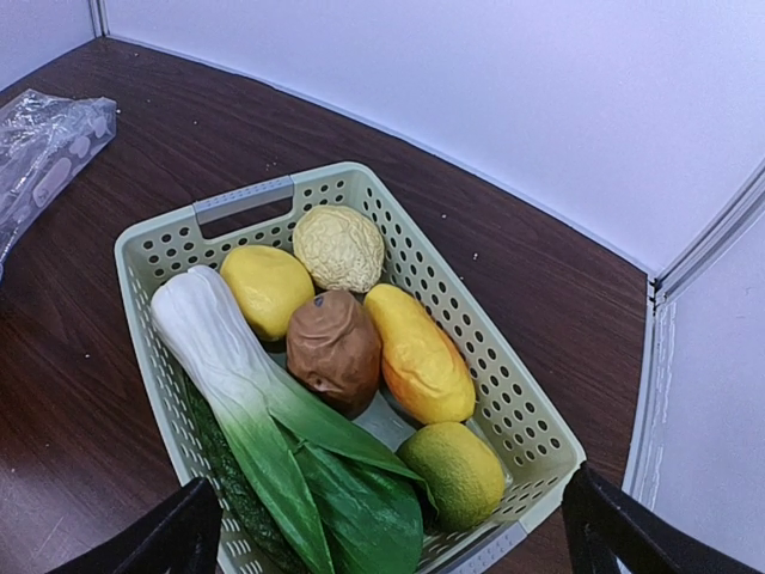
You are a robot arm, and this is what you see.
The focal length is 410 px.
After swapping the positions of the green leafy vegetable seen at (x=263, y=408) and the yellow-green lemon seen at (x=454, y=472) in an editor, which side of the green leafy vegetable seen at (x=263, y=408) is the yellow-green lemon seen at (x=454, y=472) on, right or left?
(A) right
(B) left
=> (B) left
To slide the green leafy vegetable seen at (x=263, y=408) toward the centre of the photo, which side of it should you push on, left or right?
(A) right
(B) left
=> (B) left
